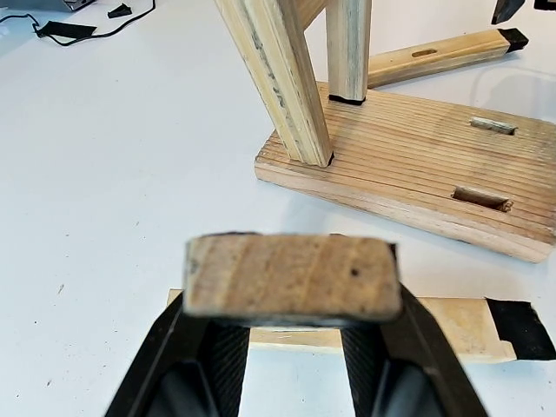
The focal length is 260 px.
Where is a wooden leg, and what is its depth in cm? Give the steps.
Position in the image: (348, 16)
Opposite edges: (327, 51), (368, 51)
Span in pixels = 368 - 327 = 41 px
Actual span ≈ 3.5 cm
Depth = focal length × actual span / span in pixels = 260 × 3.5 / 41 = 22.2 cm
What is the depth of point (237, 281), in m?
0.05
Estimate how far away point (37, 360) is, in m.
0.20
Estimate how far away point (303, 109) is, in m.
0.18
